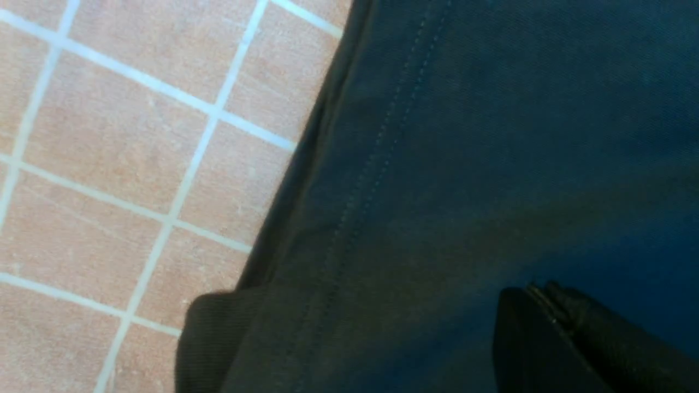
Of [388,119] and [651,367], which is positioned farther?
[388,119]

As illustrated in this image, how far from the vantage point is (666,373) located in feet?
0.280

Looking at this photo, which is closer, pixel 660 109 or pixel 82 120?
pixel 82 120

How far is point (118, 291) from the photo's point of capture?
0.560 ft

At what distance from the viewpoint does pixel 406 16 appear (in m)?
0.164

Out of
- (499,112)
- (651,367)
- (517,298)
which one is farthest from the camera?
(499,112)

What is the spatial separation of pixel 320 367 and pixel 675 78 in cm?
16.2

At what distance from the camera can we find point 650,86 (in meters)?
0.175

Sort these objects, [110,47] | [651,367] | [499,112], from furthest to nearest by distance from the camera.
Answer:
[499,112], [110,47], [651,367]

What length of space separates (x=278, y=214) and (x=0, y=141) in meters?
0.087

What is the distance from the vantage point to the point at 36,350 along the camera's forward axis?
17.0 cm

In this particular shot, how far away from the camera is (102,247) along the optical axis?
16.5cm

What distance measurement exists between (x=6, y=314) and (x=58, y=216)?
1.53 inches

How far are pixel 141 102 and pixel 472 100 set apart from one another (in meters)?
0.108

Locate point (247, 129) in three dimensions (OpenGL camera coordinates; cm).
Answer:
(-3.4, 2.4, -16.3)

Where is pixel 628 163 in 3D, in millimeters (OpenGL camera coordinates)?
(100, 14, -179)

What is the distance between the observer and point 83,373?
0.575 ft

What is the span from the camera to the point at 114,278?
0.555ft

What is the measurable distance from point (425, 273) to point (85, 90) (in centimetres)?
12.4

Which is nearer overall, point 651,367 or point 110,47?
point 651,367

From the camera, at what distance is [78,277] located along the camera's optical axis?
0.549 ft

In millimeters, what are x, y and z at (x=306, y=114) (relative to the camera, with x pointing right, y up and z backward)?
(-15, 30, -166)
